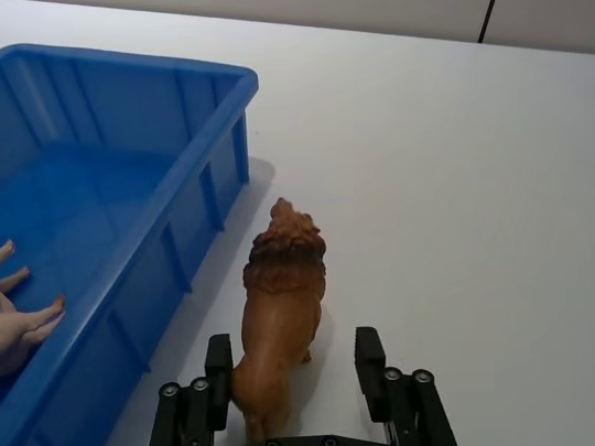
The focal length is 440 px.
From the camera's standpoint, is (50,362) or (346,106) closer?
(50,362)

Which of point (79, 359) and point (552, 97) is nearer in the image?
point (79, 359)

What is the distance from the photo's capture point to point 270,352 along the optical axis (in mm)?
155

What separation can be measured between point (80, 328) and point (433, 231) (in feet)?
0.669

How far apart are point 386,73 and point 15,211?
0.327 m

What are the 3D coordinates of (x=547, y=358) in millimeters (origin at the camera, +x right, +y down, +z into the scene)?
(119, 65, 208)

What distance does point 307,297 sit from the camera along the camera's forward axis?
0.168m

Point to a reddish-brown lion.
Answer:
(283,291)

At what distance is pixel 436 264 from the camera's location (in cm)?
24.9

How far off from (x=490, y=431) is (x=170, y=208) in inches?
6.51

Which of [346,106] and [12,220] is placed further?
[346,106]

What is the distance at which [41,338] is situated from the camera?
190 mm

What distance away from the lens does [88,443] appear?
0.529 ft

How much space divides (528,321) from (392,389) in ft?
0.380

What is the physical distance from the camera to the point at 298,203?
285mm

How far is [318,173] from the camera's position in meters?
0.308

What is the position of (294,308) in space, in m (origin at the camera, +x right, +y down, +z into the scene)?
(-0.001, 0.032, 0.163)

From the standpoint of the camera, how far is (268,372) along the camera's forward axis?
154mm
